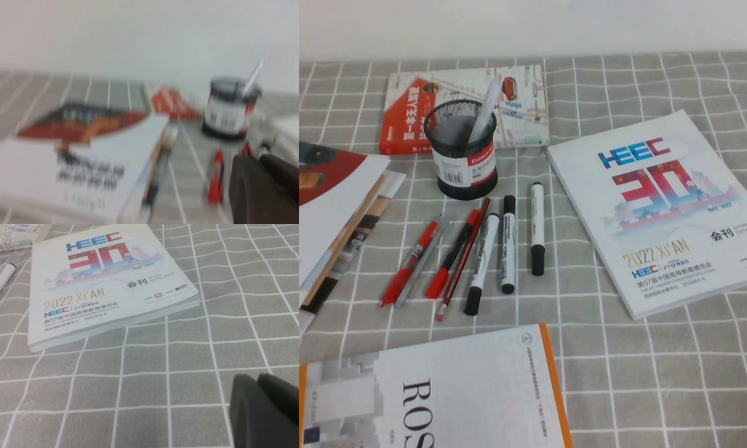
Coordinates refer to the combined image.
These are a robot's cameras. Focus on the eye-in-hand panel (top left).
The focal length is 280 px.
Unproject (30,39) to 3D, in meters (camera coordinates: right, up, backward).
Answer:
(-0.294, 0.195, -0.722)

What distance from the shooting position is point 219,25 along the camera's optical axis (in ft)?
2.370

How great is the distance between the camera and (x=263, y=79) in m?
0.795

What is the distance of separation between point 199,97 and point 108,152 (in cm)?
33.5

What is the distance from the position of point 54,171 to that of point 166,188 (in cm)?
14.5

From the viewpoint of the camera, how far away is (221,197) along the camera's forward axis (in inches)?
14.22

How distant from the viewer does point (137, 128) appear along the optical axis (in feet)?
1.616

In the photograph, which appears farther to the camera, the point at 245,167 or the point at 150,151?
the point at 150,151

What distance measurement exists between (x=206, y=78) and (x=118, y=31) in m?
0.269

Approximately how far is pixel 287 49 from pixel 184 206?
59.8cm

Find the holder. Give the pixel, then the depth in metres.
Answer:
(228, 112), 0.488 metres

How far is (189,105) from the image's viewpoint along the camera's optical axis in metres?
0.622

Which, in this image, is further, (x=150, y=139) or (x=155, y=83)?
(x=155, y=83)

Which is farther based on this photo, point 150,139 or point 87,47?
point 87,47

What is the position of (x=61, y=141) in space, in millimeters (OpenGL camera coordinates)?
(-129, -39, -432)

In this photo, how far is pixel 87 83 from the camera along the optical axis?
733 mm

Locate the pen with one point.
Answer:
(252, 77)

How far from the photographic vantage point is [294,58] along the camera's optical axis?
771 mm

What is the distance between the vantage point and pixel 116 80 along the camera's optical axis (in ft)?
2.552
